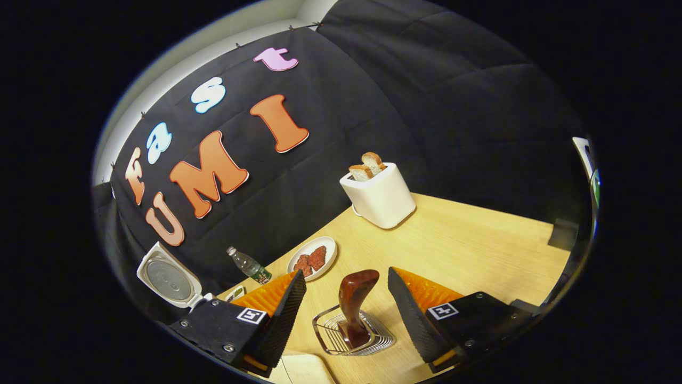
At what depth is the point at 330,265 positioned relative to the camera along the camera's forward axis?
0.43 metres

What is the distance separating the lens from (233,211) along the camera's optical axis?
2.114 feet

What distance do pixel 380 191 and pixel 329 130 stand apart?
479 mm

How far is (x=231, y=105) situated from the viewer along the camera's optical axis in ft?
1.80

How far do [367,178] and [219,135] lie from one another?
26.43 inches

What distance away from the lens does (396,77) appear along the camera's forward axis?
0.59 m

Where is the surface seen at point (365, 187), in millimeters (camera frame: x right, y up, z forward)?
(50, 21, 389)

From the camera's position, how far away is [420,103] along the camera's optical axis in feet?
2.01

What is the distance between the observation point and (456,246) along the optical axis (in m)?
0.26

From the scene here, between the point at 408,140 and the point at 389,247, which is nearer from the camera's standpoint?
the point at 389,247

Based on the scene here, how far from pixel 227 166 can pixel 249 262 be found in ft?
1.53

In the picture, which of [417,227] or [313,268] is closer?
[417,227]

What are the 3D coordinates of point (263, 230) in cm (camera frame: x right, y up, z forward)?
(-36.6, -18.0, 70.4)

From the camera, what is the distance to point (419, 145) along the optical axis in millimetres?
810

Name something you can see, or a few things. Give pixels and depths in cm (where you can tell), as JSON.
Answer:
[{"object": "wooden table", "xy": [479, 250], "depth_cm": 21.6}, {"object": "wooden spoon", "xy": [354, 304]}, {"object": "white toaster", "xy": [381, 198], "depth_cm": 39.6}, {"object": "wire chopstick holder", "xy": [367, 341]}, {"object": "white plate", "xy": [331, 253], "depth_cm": 48.9}, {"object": "small clear water bottle", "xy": [248, 265]}]

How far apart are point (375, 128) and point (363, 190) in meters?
0.52

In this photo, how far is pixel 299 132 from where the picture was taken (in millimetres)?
678

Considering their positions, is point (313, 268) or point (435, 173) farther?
point (435, 173)
